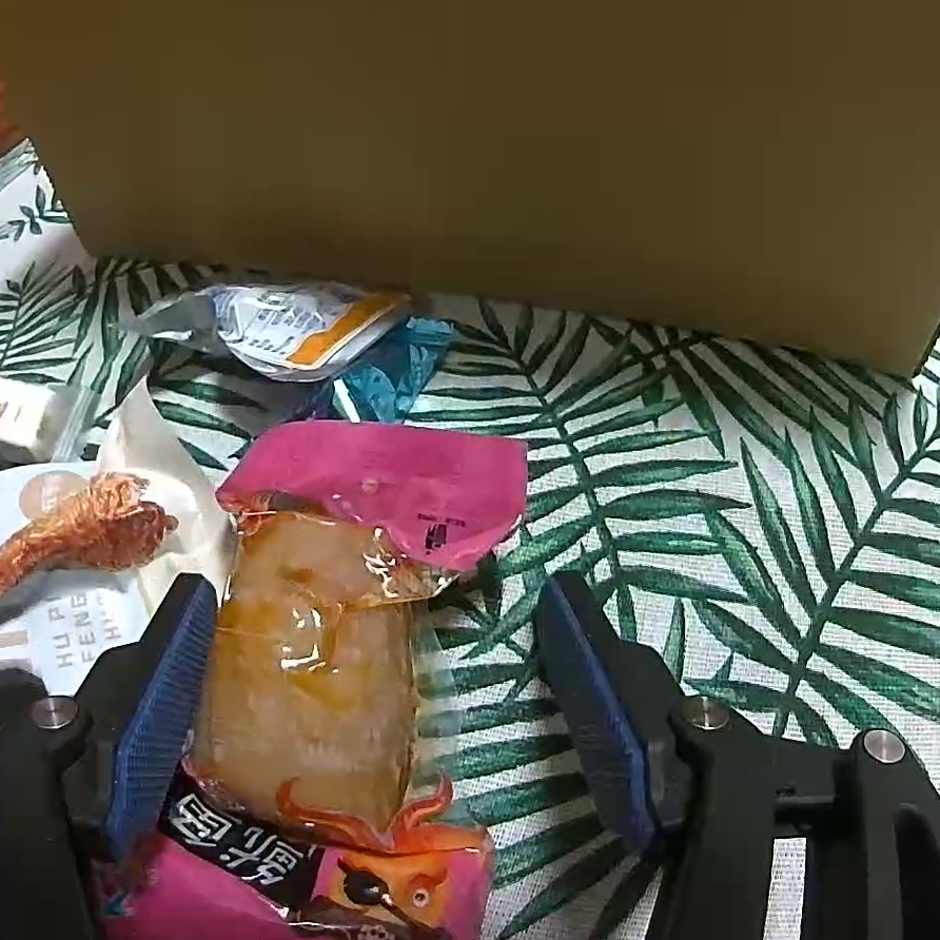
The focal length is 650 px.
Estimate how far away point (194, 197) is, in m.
0.202
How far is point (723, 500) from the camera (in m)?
0.131
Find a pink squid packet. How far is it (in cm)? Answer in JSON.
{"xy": [331, 733], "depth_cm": 9.2}
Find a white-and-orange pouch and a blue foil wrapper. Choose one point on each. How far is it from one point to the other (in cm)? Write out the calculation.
White-and-orange pouch: at (289, 333), depth ≈ 16.9 cm
Blue foil wrapper: at (394, 375), depth ≈ 15.9 cm
Offset in the image plane ≈ 3.0 cm
Depth offset = 16.9 - 15.9 = 1.0 cm
Distance = √(offset in the image plane² + depth offset²) = √(3.0² + 1.0²) = 3.2 cm
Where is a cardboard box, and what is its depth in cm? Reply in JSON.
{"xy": [500, 112], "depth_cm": 13.9}
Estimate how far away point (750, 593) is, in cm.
11.7
